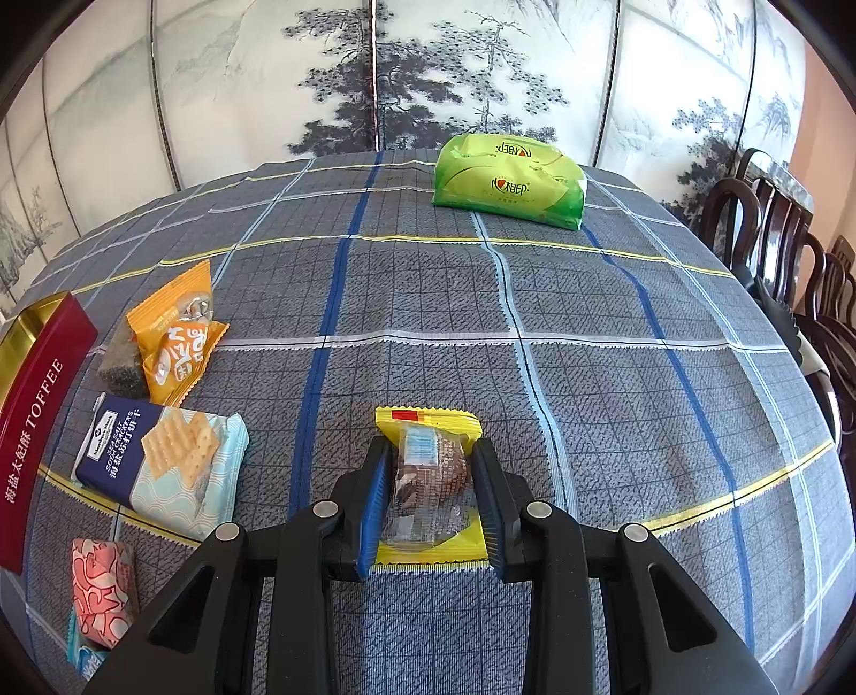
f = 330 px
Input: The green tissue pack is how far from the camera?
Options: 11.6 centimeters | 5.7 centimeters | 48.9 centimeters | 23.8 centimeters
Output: 23.8 centimeters
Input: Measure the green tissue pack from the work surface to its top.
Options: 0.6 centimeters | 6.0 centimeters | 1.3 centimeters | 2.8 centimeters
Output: 6.0 centimeters
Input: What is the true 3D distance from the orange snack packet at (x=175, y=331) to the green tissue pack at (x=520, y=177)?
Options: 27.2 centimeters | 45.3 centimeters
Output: 27.2 centimeters
